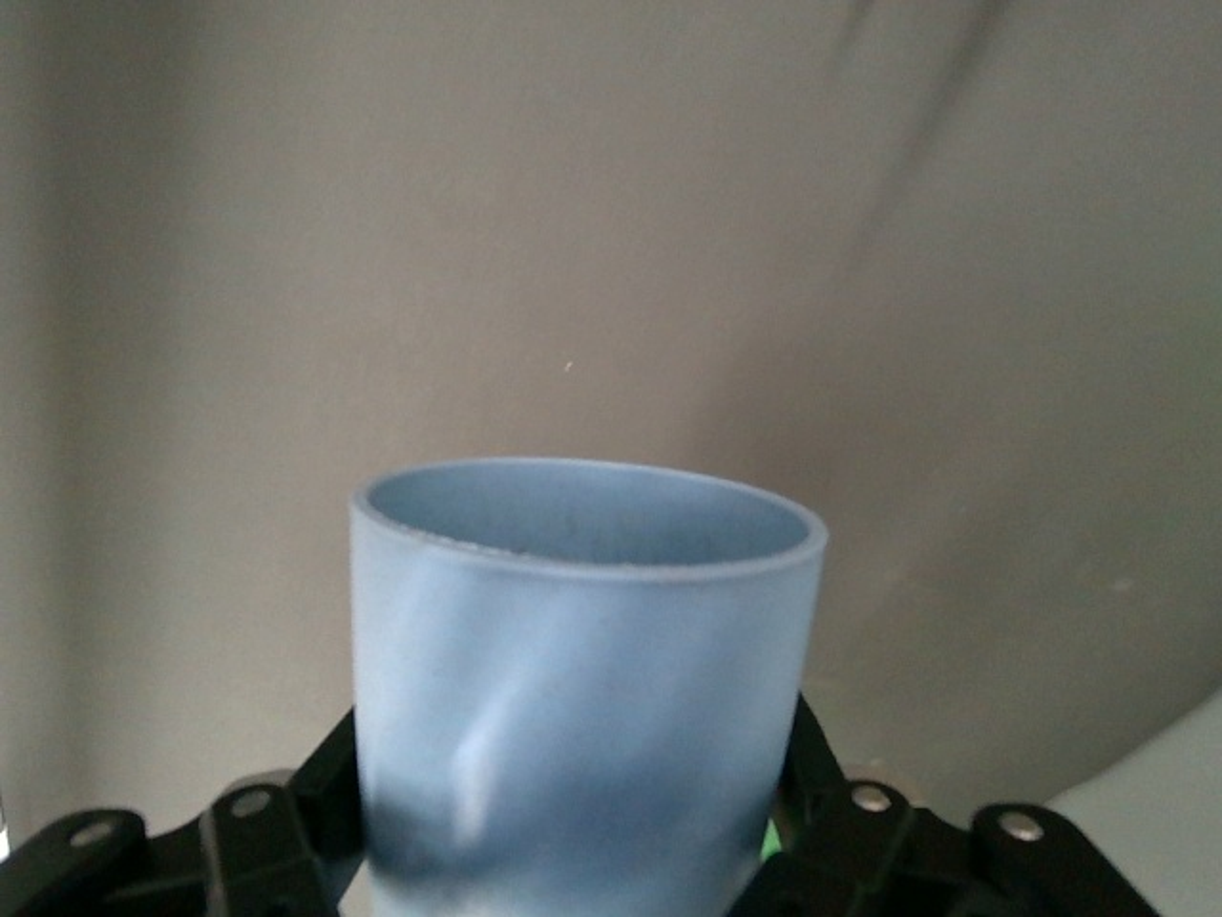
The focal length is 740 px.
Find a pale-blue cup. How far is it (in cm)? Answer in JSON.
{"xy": [579, 631], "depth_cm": 9.3}
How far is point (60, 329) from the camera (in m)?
0.587
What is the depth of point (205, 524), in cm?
69.7
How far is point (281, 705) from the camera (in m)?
0.854
